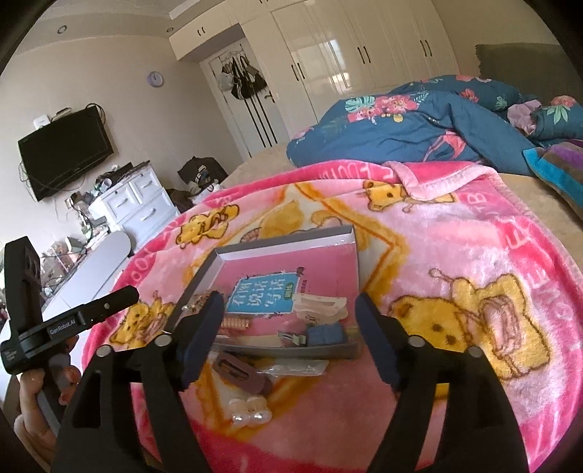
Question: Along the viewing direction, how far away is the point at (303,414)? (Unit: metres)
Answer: 0.184 m

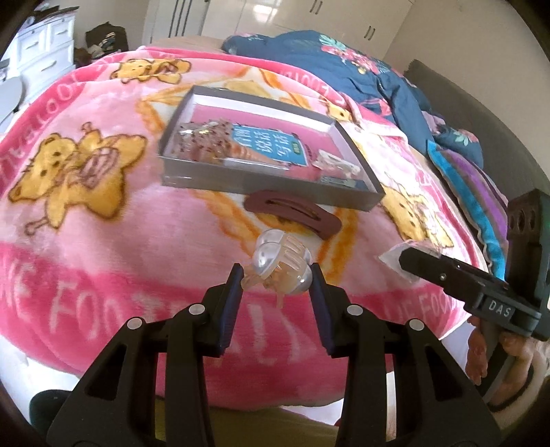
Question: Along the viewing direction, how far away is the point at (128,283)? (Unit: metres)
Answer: 0.125 m

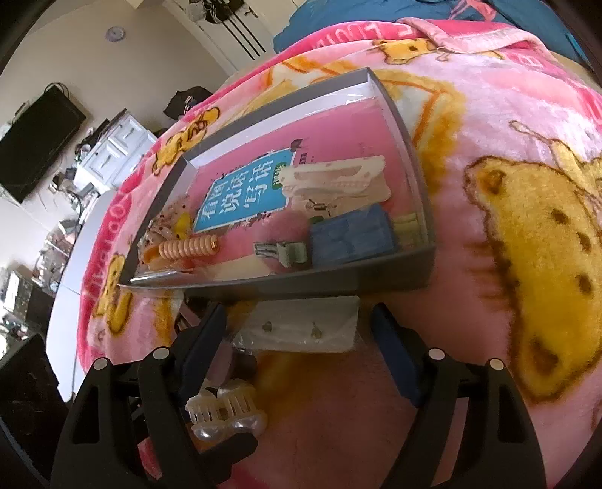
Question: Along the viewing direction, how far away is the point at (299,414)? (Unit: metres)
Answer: 0.097 m

